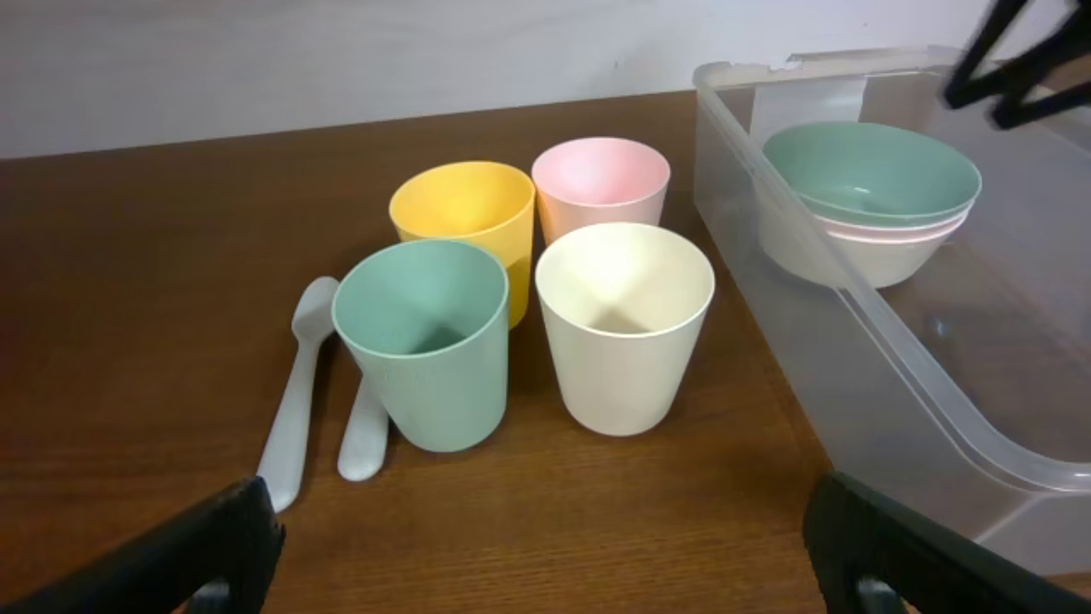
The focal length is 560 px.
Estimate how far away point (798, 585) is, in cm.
21.9
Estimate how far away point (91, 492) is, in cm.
27.0
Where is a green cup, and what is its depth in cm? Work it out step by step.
Location: (421, 297)
Edges: (421, 241), (421, 447)
Apparent span = 447 - 241 = 206 px
Physical span ≈ 9.8 cm
Distance from the camera = focal length · physical span / apparent span = 560 · 9.8 / 206 = 26.6 cm
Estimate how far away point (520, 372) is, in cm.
31.1
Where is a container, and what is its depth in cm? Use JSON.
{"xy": [914, 348], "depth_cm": 18.6}
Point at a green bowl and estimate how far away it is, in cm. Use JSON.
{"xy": [877, 176], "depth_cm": 37.5}
